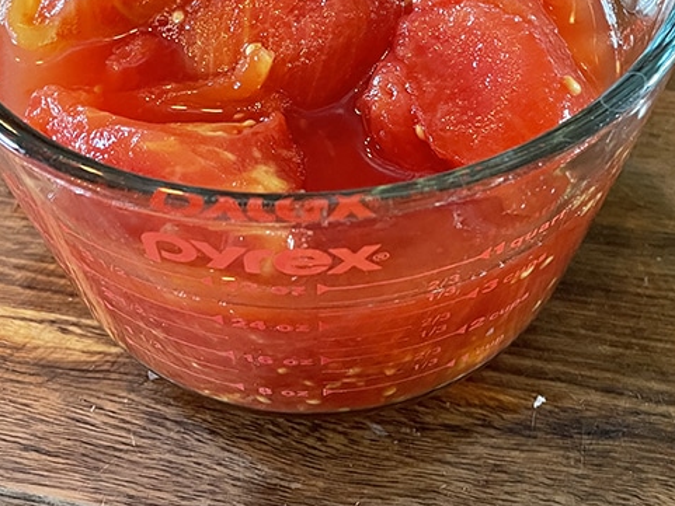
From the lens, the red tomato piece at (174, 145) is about 336 mm away.
